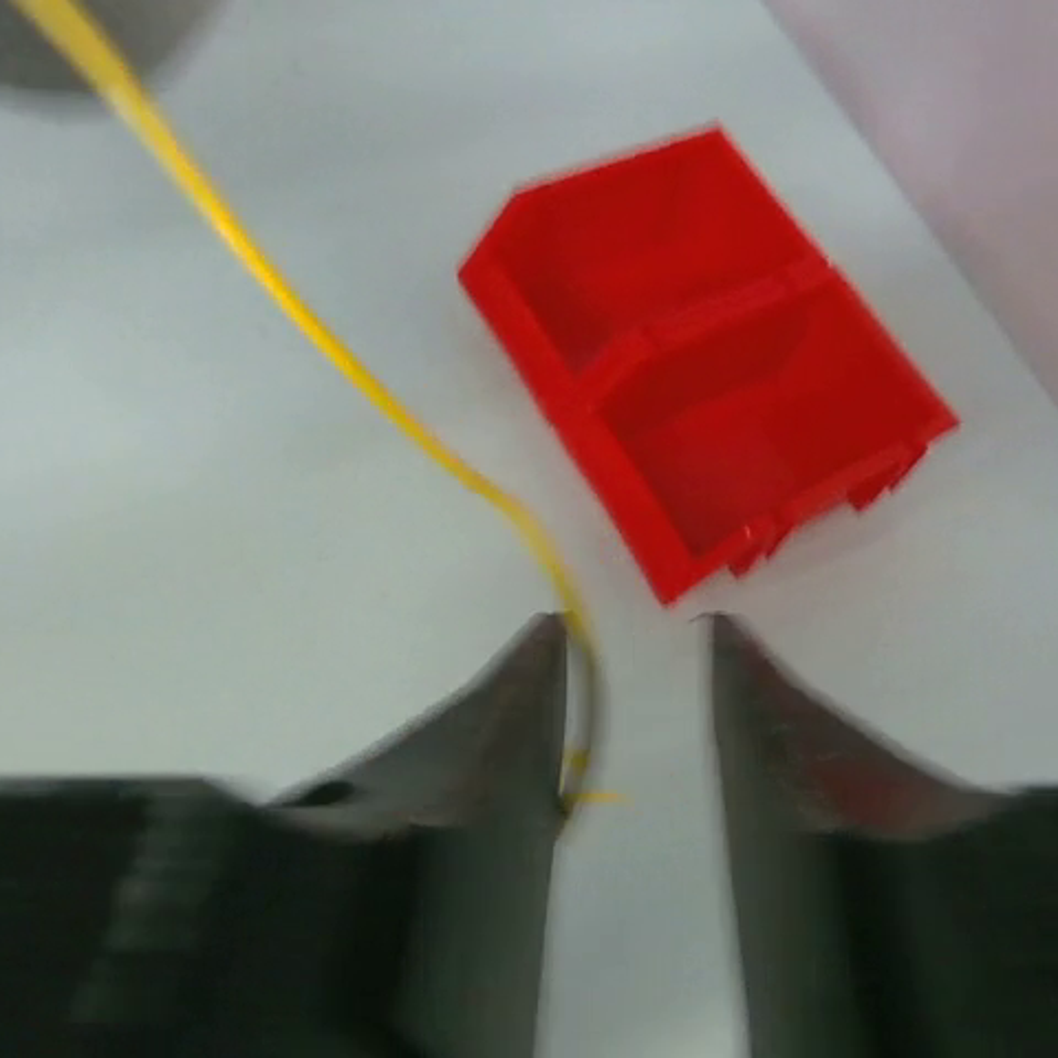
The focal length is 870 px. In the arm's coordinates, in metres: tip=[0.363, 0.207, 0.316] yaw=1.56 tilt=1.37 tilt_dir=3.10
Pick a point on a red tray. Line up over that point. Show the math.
Red tray: pixel (726, 391)
Going straight down, the gripper lands at: (544, 854)
Error right in the picture ≈ 0.095 m
Error up in the picture ≈ 0.266 m
Picture right, in the arm's axes = (cos(yaw), sin(yaw)) = (cos(1.56), sin(1.56)) = (0.011, 1.000)
Picture up, in the arm's axes = (-sin(yaw), cos(yaw)) = (-1.000, 0.011)
Move = error right × picture right + error up × picture up = 0.095 × (0.011, 1.000) + 0.266 × (-1.000, 0.011) = (-0.265, 0.098) m
New position = tip + move = (0.363, 0.207) + (-0.265, 0.098) = (0.098, 0.305) m
Length of the move = √((-0.265)² + 0.098²) = 0.283 m
Lined up before the move (within 0.02 m)? 0.283 ≥ 0.02, so no
